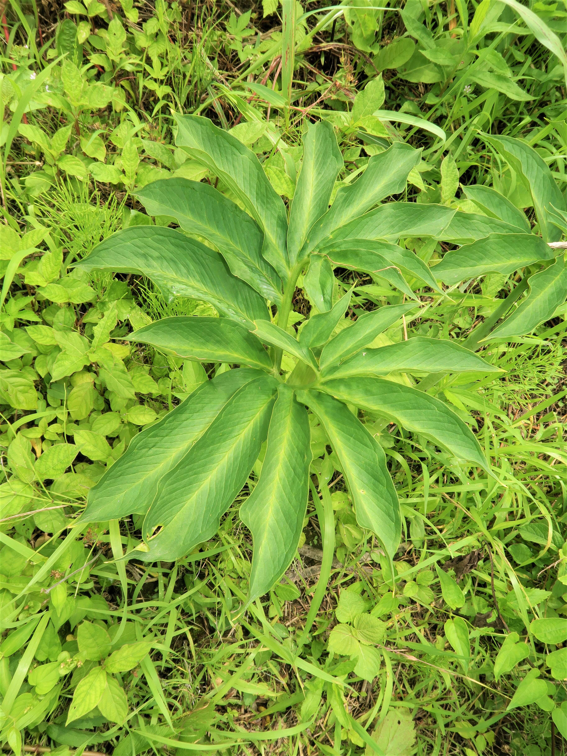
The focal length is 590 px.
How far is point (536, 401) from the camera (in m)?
0.65
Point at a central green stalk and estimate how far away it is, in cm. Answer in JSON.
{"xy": [287, 306], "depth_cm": 43.6}
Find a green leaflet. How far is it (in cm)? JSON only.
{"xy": [280, 493], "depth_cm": 37.6}
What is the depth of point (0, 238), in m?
0.51
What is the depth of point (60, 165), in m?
0.55
